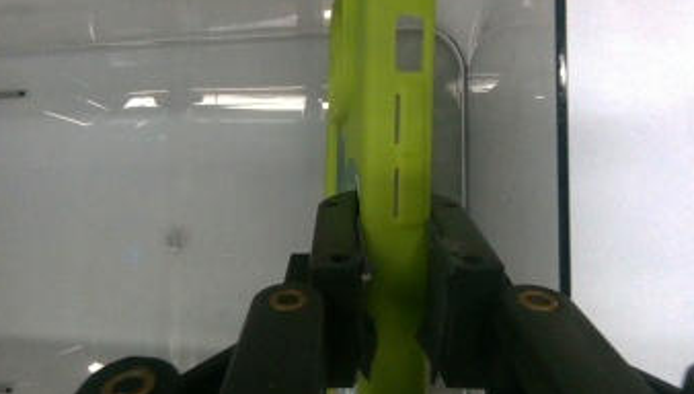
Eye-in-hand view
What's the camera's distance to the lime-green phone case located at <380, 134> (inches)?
About 3.2 inches.
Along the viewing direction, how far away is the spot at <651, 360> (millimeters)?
About 154 millimeters.
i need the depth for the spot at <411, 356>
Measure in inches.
About 3.5 inches.
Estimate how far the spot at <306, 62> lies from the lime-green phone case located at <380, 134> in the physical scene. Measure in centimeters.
About 10.5 centimeters.
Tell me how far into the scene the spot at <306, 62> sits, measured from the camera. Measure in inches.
About 6.9 inches.
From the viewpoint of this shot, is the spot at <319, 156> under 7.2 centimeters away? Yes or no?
No.
